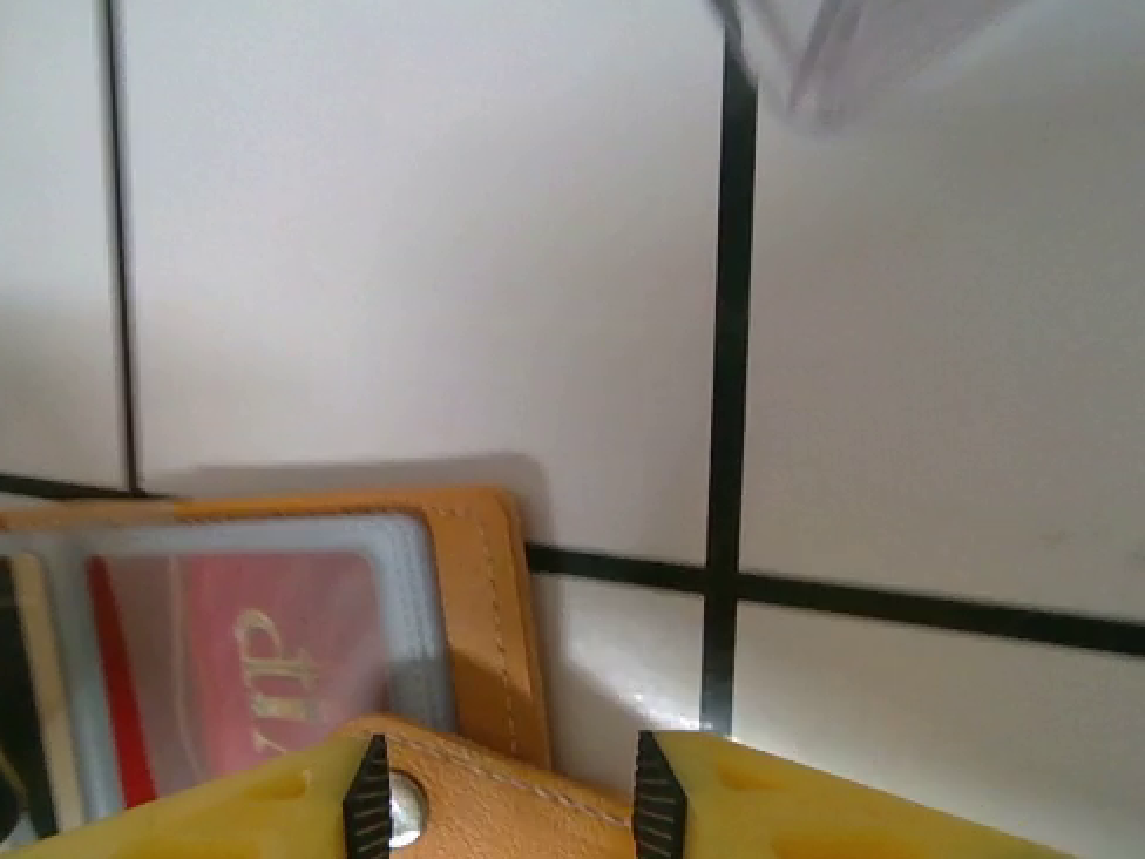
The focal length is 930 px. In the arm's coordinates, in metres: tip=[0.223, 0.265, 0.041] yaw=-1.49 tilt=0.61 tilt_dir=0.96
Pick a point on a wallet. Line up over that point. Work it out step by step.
Wallet: pixel (141, 648)
Where the gripper would land: (622, 687)
Error right in the picture ≈ -0.075 m
Error up in the picture ≈ -0.002 m
Picture right, in the arm's axes = (cos(yaw), sin(yaw)) = (cos(-1.49), sin(-1.49)) = (0.081, -0.997)
Picture up, in the arm's axes = (-sin(yaw), cos(yaw)) = (0.997, 0.081)
Move = error right · picture right + error up · picture up = -0.075 · (0.081, -0.997) + (-0.002) · (0.997, 0.081) = (-0.008, 0.075) m
Target = tip + move = (0.223, 0.265) + (-0.008, 0.075) = (0.215, 0.340) m
Distance to move = √((-0.008)² + 0.075²) = 0.075 m
Lined up before the move (within 0.02 m)? 0.075 ≥ 0.02, so no
